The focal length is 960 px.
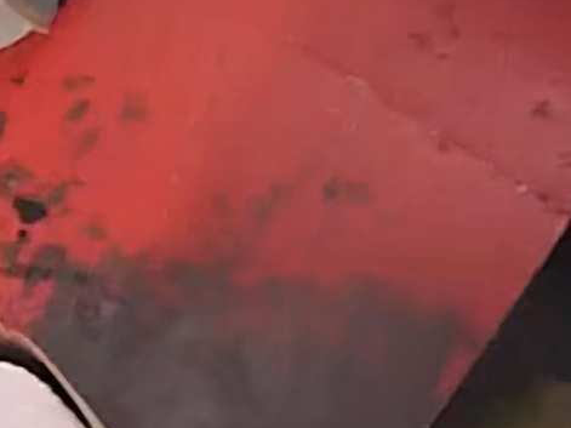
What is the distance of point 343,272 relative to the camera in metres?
0.820

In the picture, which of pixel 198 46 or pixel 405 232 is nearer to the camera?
pixel 405 232

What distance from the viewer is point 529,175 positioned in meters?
0.860

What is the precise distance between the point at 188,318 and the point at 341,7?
1.150 feet

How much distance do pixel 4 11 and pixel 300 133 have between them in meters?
0.288

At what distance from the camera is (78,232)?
32.29 inches

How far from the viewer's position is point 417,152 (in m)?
0.862

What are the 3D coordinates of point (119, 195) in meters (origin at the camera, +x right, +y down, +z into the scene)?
(-0.145, -0.016, 0.832)

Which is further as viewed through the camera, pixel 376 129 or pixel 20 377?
pixel 376 129

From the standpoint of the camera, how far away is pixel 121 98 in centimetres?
86.9

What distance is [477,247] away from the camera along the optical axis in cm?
81.4

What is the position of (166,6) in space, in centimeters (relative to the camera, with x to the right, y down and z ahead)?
(-11.7, -20.5, 93.1)

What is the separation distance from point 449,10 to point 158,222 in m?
0.356

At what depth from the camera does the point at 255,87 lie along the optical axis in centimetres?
89.8

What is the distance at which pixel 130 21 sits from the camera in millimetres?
916

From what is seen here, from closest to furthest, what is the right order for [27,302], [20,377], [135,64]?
[20,377] → [27,302] → [135,64]

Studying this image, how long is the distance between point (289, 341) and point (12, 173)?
0.282 m

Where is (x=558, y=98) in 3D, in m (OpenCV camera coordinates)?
(0.243, -0.105, 0.890)

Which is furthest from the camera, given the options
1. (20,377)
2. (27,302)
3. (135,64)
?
(135,64)

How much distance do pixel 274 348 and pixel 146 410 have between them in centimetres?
11.7

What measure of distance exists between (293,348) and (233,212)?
0.126m

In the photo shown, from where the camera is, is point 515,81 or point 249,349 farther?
point 515,81

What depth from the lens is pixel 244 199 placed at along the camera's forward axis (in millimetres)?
843
